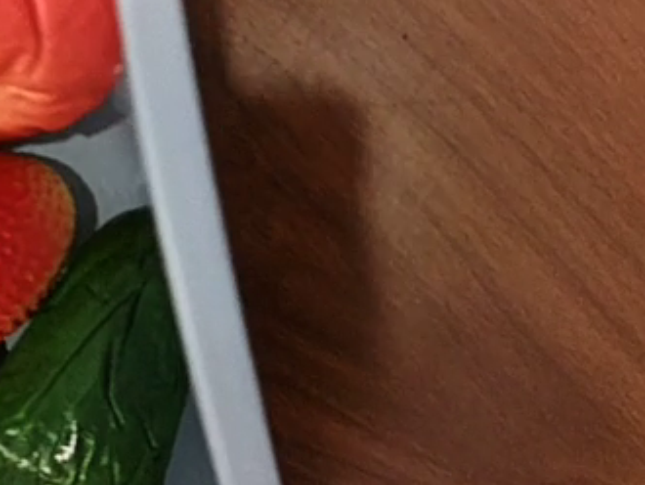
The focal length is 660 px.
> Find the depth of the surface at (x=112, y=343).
About 9.5 cm.
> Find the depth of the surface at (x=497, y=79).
About 14.6 cm.
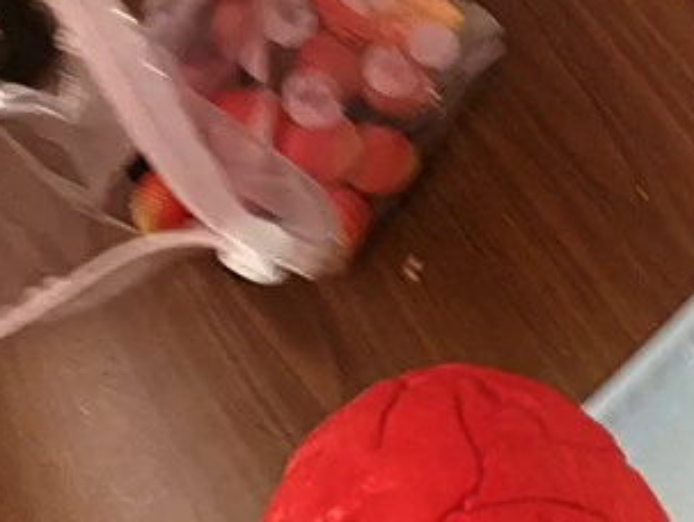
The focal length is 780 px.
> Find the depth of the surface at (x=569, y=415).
About 8.9 cm.
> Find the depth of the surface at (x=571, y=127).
About 38.7 cm.
